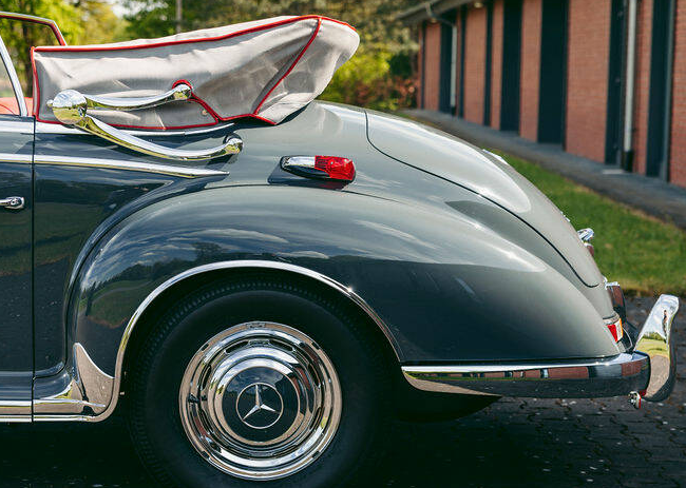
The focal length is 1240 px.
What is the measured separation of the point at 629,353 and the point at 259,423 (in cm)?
125

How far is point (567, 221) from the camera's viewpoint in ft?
15.1

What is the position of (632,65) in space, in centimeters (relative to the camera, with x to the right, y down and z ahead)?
(398, -245, 1723)

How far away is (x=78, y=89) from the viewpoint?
4111mm

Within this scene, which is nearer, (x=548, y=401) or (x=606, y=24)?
(x=548, y=401)

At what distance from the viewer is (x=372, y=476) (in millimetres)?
4250

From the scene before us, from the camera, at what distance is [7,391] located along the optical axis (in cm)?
392

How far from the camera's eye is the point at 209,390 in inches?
153

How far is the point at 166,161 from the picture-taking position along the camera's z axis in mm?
3957

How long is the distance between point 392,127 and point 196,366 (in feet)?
4.08

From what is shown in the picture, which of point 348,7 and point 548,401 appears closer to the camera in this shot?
point 548,401

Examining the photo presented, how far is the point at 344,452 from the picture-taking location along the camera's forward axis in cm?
394

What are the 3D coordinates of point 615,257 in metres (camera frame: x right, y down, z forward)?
(2.09, 0.11, 9.57)

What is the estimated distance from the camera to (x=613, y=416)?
5.42m

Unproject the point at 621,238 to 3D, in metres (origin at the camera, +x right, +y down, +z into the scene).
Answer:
(2.38, -0.04, 10.69)

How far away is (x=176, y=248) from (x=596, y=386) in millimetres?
1403

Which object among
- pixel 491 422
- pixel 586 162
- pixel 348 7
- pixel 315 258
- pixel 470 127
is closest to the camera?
pixel 315 258

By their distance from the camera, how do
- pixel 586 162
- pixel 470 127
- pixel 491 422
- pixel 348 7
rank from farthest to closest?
pixel 348 7, pixel 470 127, pixel 586 162, pixel 491 422

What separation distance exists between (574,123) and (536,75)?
3.42m

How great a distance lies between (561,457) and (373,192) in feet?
4.82

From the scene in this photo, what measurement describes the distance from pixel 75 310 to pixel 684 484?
2.26 meters

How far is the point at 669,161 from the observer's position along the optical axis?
51.2ft

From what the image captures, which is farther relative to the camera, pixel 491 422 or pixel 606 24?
pixel 606 24
